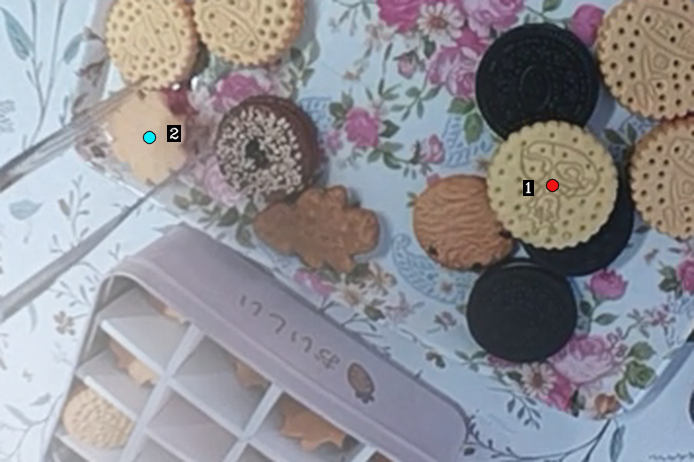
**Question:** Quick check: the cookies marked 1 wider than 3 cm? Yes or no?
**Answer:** Yes

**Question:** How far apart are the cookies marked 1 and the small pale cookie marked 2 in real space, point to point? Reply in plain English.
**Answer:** The distance is about 17.6 cm.

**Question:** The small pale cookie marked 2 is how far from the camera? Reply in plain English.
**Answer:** The camera is 28.6 cm from the small pale cookie marked 2.

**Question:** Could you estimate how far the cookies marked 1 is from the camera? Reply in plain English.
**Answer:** Roughly 23.6 cm.

